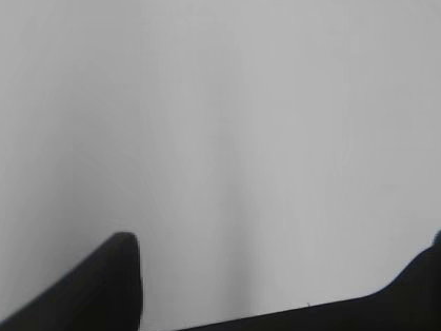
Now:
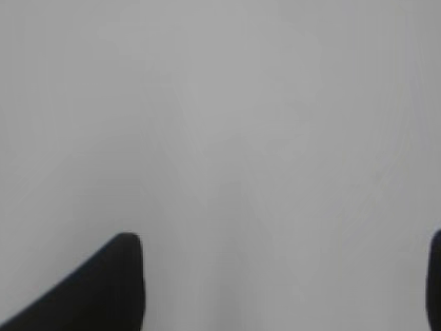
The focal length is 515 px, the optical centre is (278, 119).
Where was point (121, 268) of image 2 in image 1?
on the gripper
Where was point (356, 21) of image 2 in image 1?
out of view
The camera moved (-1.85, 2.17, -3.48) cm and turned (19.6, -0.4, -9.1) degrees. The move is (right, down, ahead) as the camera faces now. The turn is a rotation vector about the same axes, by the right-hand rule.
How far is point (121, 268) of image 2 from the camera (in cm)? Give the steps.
Match in image 1: it moves with the camera, so can't triangulate
Depth by eye ≈ 9.9 cm
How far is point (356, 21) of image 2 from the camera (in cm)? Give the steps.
Match in image 1: out of view, so can't triangulate
Depth by eye ≈ 50.3 cm
